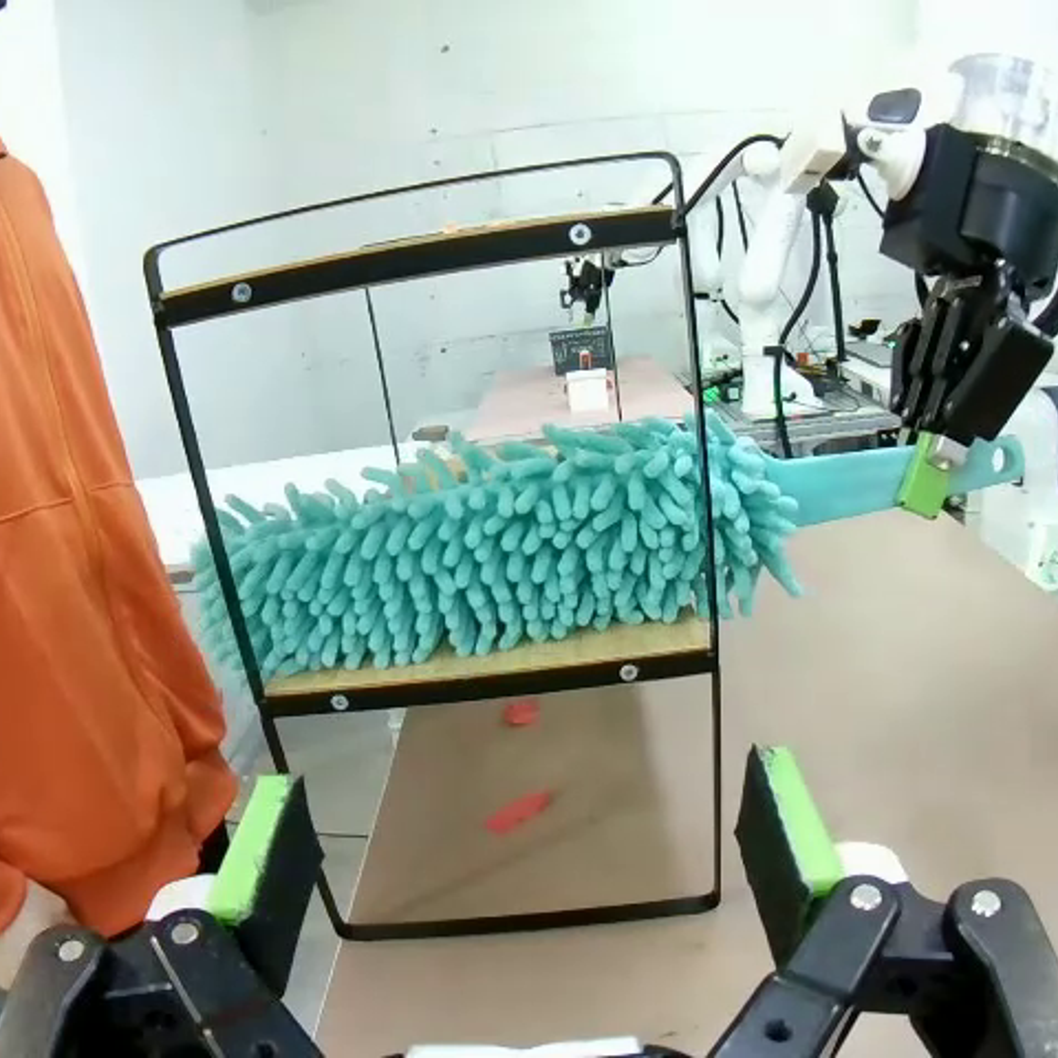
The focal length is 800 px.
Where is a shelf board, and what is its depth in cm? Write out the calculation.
Location: (589, 660)
Opposite edges: (268, 702), (707, 642)
Apparent span = sqrt((707 - 268)^2 + (702 - 642)^2) = 443 px
True span: about 19.4 cm
Depth = focal length * true span / apparent span = 800 * 19.4 / 443 = 35.0 cm
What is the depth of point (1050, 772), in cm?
40.1
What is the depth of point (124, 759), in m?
0.538
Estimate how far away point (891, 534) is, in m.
0.794
